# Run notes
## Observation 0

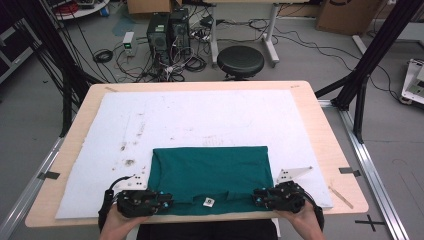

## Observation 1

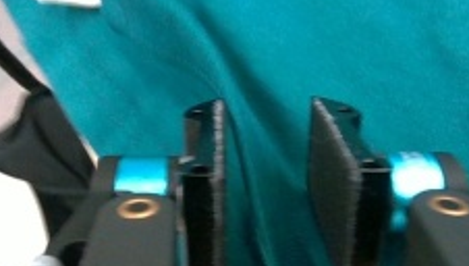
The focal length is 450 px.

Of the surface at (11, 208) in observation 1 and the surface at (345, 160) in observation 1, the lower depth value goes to the surface at (345, 160) in observation 1.
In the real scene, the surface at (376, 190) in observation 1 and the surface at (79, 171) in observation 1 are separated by 26.7 centimeters, point to point.
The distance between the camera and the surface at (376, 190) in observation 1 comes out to 8.4 centimeters.
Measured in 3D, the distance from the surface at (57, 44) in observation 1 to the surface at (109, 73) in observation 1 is 3.2 centimeters.
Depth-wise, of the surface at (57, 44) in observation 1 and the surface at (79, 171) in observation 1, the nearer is the surface at (57, 44) in observation 1.
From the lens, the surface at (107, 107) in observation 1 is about 18.9 centimeters away.
